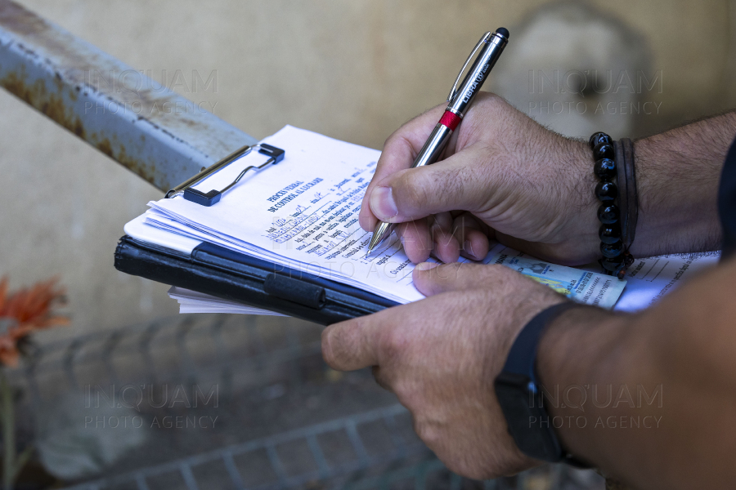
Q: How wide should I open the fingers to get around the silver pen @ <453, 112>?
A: 10 mm
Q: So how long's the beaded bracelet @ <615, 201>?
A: 81 mm
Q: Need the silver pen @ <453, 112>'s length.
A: 155 mm
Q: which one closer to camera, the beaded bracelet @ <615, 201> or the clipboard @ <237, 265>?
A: the clipboard
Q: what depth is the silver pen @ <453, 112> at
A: 454 mm
